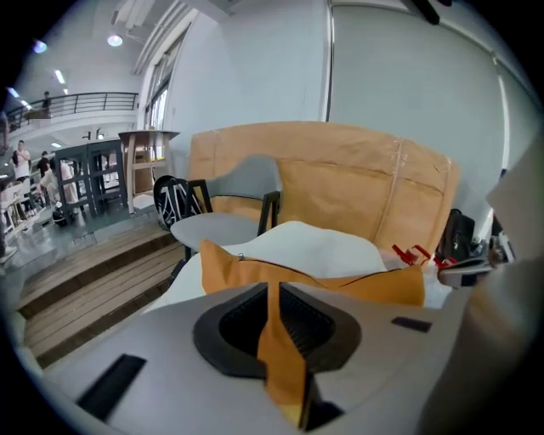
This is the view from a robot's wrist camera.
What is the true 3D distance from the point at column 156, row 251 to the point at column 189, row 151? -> approximately 98.0 cm
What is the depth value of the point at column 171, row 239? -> approximately 87.7 cm
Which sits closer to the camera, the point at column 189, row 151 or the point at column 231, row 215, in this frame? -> the point at column 231, row 215
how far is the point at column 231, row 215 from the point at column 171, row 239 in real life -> approximately 63.8 cm
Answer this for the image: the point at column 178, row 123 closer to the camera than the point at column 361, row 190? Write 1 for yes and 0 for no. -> 0
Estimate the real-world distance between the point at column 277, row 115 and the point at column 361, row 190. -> approximately 67.1 cm
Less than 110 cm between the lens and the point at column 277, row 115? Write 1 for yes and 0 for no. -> 1
